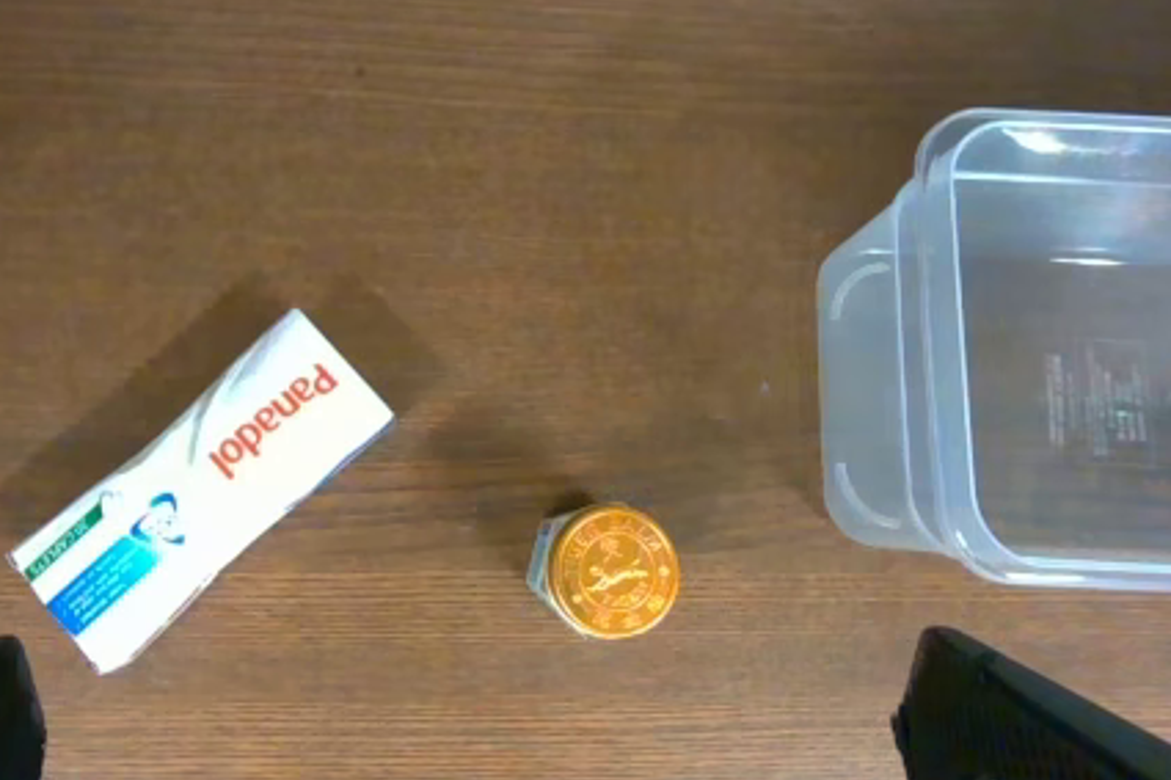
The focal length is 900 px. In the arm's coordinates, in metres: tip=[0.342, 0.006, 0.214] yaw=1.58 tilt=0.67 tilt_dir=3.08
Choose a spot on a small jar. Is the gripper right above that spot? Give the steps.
Small jar: at (602, 574)
Where the gripper would land: (442, 597)
Error right in the image ≈ 0.047 m
Error up in the image ≈ 0.010 m
Image right, in the arm's axes = (cos(yaw), sin(yaw)) = (cos(1.58), sin(1.58)) = (-0.009, 1.000)
Image up, in the arm's axes = (-sin(yaw), cos(yaw)) = (-1.000, -0.009)
Move = error right × image right + error up × image up = 0.047 × (-0.009, 1.000) + 0.010 × (-1.000, -0.009) = (-0.010, 0.047) m
Goal = tip + move = (0.342, 0.006) + (-0.010, 0.047) = (0.332, 0.053) m
Distance to move = √((-0.010)² + 0.047²) = 0.048 m
Lined up (within 0.02 m)? 0.048 ≥ 0.02, so no
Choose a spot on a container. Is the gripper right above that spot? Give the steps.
Container: at (1092, 293)
Where the gripper would land: (442, 597)
Error right in the image ≈ 0.255 m
Error up in the image ≈ 0.117 m
Image right, in the arm's axes = (cos(yaw), sin(yaw)) = (cos(1.58), sin(1.58)) = (-0.009, 1.000)
Image up, in the arm's axes = (-sin(yaw), cos(yaw)) = (-1.000, -0.009)
Move = error right × image right + error up × image up = 0.255 × (-0.009, 1.000) + 0.117 × (-1.000, -0.009) = (-0.119, 0.254) m
Goal = tip + move = (0.342, 0.006) + (-0.119, 0.254) = (0.223, 0.260) m
Distance to move = √((-0.119)² + 0.254²) = 0.280 m
Lined up (within 0.02 m)? 0.280 ≥ 0.02, so no
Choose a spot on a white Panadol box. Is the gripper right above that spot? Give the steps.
White Panadol box: at (130, 552)
Where the gripper would land: (442, 597)
Error right in the image ≈ -0.098 m
Error up in the image ≈ 0.015 m
Image right, in the arm's axes = (cos(yaw), sin(yaw)) = (cos(1.58), sin(1.58)) = (-0.009, 1.000)
Image up, in the arm's axes = (-sin(yaw), cos(yaw)) = (-1.000, -0.009)
Move = error right × image right + error up × image up = -0.098 × (-0.009, 1.000) + 0.015 × (-1.000, -0.009) = (-0.014, -0.098) m
Goal = tip + move = (0.342, 0.006) + (-0.014, -0.098) = (0.328, -0.092) m
Distance to move = √((-0.014)² + (-0.098)²) = 0.099 m
Lined up (within 0.02 m)? 0.099 ≥ 0.02, so no
